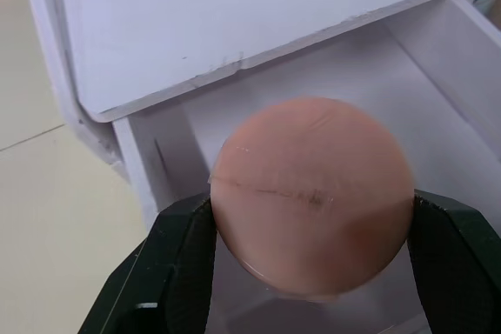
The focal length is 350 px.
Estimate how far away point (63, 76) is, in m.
0.119
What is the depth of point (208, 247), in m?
0.092
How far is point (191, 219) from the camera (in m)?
0.080
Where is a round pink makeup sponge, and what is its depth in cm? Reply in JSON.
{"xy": [310, 197], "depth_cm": 9.2}
